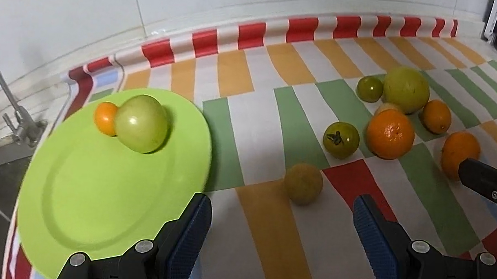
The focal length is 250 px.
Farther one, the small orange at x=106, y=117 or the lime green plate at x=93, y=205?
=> The small orange.
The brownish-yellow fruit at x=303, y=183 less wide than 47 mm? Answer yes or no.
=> Yes.
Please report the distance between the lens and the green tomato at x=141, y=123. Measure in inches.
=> 7.1 in.
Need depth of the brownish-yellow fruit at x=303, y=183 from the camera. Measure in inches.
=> 6.5 in.
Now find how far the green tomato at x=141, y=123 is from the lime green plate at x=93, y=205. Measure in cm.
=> 8.5 cm.
